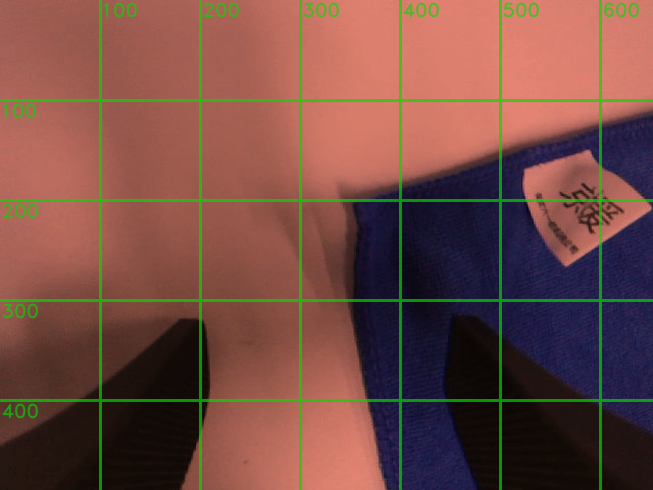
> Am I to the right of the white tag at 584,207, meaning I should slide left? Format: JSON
{"value": false}
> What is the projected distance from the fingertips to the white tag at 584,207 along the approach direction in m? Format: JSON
{"value_m": 0.028}
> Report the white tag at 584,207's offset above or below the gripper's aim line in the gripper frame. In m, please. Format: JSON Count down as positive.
{"down_m": -0.027}
